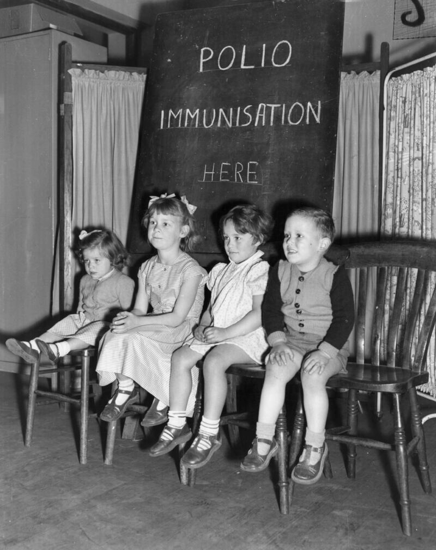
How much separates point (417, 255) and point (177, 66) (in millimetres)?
1660

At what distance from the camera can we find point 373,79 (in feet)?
11.3

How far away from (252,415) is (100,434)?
36.8 inches

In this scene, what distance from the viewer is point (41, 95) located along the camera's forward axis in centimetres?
407

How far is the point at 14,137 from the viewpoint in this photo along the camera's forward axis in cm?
424

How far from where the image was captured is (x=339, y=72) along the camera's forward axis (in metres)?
2.97

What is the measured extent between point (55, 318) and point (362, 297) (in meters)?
2.11

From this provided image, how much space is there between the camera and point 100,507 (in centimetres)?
228

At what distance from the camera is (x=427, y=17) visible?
334 cm

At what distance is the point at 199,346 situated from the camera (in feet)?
8.59

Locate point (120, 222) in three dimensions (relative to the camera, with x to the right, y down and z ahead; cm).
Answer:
(-59, -32, 375)

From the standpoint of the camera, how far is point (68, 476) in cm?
260

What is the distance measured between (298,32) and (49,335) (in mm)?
1993

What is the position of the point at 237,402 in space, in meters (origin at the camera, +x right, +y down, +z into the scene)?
(0.12, 0.79, 3.78)

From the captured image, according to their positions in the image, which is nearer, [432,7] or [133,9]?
[432,7]

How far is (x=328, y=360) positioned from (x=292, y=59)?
1.57 metres

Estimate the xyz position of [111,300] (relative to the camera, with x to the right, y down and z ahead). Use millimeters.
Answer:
(-568, 139, 3289)

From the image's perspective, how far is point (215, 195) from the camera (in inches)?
124

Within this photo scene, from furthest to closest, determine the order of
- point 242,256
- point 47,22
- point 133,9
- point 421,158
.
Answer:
point 133,9 > point 47,22 > point 421,158 > point 242,256

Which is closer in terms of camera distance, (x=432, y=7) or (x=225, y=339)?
(x=225, y=339)

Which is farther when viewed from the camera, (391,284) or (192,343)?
(391,284)

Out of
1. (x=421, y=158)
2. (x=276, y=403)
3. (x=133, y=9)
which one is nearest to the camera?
(x=276, y=403)

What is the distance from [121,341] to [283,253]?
0.82m
